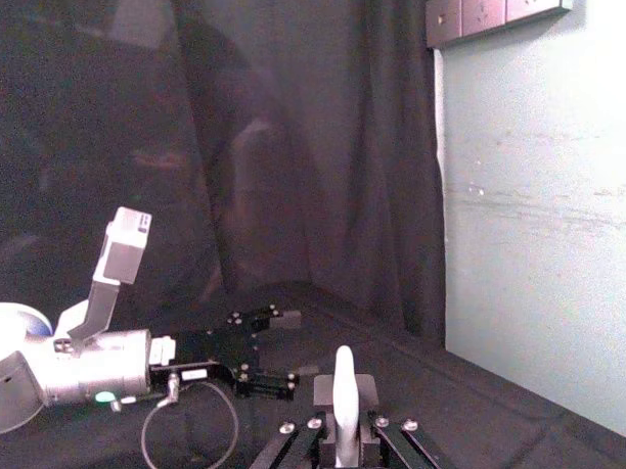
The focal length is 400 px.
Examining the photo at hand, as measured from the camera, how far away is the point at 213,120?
2.547 feet

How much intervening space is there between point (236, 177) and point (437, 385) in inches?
21.45

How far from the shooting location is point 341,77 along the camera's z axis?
83.1cm

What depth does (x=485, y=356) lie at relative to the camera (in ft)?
2.921

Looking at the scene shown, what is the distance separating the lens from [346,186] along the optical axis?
0.888m

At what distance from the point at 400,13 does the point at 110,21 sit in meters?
0.544

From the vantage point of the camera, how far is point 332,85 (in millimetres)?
832

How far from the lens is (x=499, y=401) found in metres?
0.456

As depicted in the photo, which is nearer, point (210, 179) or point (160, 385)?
point (160, 385)

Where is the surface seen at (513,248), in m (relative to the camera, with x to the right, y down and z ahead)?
(0.396, 0.028, 0.786)

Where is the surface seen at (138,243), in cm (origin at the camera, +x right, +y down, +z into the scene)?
(-12.4, 0.7, 28.6)

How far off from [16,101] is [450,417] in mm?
787

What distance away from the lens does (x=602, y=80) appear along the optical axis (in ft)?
2.001

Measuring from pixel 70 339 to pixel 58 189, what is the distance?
0.475 m

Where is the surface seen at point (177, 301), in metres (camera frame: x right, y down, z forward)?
(-0.277, 0.138, 0.825)

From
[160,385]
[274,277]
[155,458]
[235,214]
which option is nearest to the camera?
[160,385]

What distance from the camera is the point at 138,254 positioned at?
0.288 meters

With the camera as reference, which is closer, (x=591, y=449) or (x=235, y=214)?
(x=591, y=449)

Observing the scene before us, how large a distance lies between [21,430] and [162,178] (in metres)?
0.448

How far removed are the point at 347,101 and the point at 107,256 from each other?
668 millimetres

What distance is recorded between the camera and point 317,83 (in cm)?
82.4

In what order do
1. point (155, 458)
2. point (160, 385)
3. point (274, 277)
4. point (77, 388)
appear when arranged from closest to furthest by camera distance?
point (77, 388) → point (160, 385) → point (155, 458) → point (274, 277)

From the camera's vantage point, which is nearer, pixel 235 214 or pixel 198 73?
pixel 198 73
